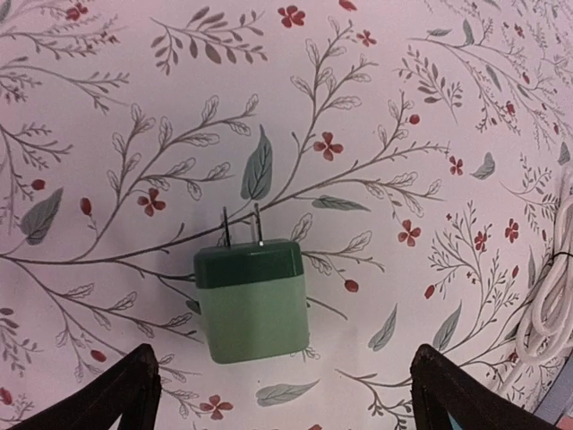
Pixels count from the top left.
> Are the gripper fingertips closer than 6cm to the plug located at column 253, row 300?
yes
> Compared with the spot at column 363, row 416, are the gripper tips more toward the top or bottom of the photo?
top
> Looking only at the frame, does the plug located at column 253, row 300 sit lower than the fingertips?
no
